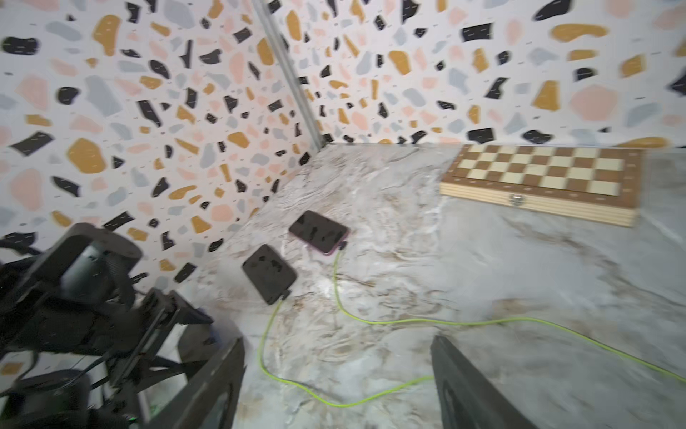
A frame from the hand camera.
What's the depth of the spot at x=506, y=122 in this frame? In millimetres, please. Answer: about 500 millimetres
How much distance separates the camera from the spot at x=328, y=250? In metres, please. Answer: about 0.463 metres
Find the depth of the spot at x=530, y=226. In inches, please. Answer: about 13.9 inches
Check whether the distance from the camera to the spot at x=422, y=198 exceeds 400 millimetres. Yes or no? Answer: yes
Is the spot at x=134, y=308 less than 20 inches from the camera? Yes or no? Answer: yes
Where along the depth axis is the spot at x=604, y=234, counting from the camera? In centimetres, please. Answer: about 30.8 centimetres
